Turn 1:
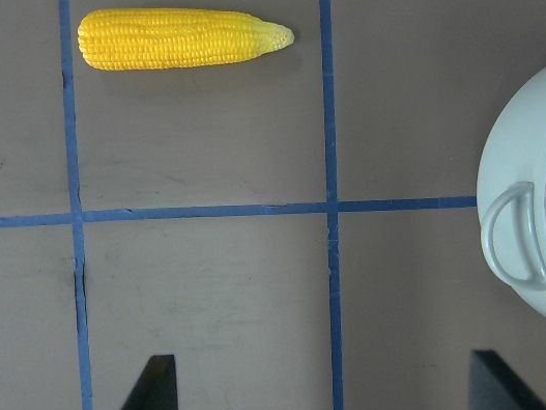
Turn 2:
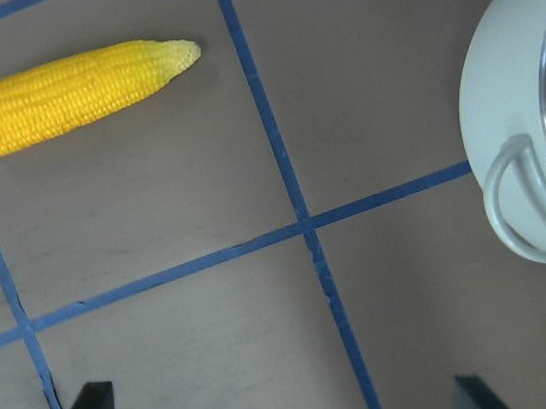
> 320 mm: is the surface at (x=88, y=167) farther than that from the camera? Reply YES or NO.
YES
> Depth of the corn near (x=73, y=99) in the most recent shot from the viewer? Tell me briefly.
The depth is 377 mm.
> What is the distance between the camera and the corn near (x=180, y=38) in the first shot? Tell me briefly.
About 395 mm from the camera.
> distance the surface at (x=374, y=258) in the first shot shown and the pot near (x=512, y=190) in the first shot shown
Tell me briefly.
151 mm or so.
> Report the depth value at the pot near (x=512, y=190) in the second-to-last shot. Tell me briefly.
The depth is 324 mm.
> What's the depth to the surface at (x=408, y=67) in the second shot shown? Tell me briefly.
The camera is 419 mm from the surface at (x=408, y=67) in the second shot shown.
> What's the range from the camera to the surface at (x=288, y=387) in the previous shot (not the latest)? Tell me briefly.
Somewhere near 458 mm.
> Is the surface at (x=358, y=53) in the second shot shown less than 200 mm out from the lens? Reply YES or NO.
NO
